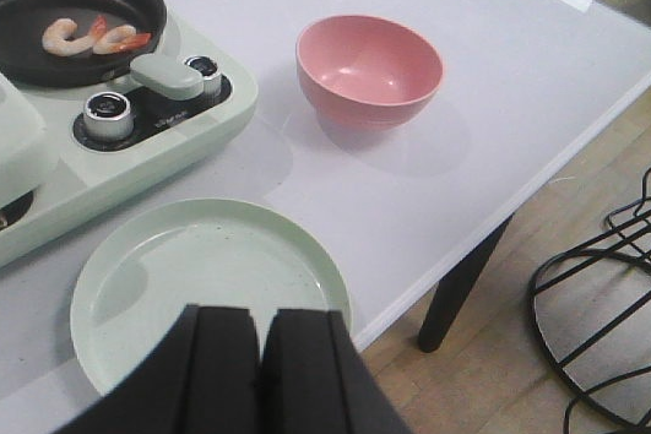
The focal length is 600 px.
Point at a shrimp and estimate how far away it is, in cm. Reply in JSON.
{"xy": [123, 38], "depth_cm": 49.6}
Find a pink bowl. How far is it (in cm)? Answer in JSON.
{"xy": [370, 72], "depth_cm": 59.5}
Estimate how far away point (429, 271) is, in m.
0.466
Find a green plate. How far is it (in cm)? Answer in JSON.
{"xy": [223, 253], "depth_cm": 44.7}
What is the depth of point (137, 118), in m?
0.446
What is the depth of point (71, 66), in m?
0.482
